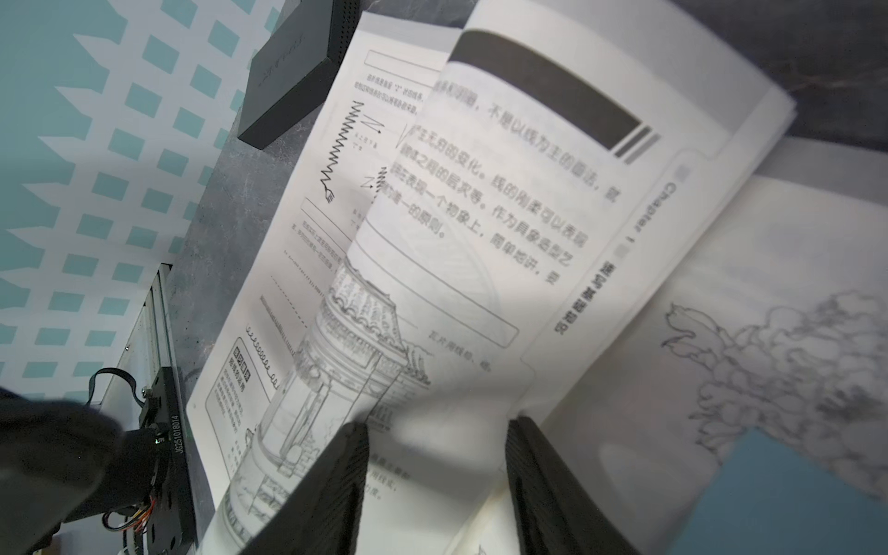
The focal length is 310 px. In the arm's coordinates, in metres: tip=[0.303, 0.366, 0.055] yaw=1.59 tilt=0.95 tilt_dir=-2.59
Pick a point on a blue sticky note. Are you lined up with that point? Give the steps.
Blue sticky note: at (792, 500)
Where the gripper would land if lowered vertically: (464, 440)
Error right in the picture: about 0.081 m
Error up in the picture: about -0.008 m
Picture right, in the arm's axes = (cos(yaw), sin(yaw)) = (cos(1.59), sin(1.59)) = (-0.019, 1.000)
Picture up, in the arm's axes = (-sin(yaw), cos(yaw)) = (-1.000, -0.019)
Move = error right * picture right + error up * picture up = 0.081 * (-0.019, 1.000) + (-0.008) * (-1.000, -0.019) = (0.006, 0.081) m
New position = tip + move = (0.303, 0.366) + (0.006, 0.081) = (0.309, 0.447) m
Length of the move = sqrt(0.006^2 + 0.081^2) = 0.081 m
Lined up (within 0.02 m)? 0.081 >= 0.02, so no
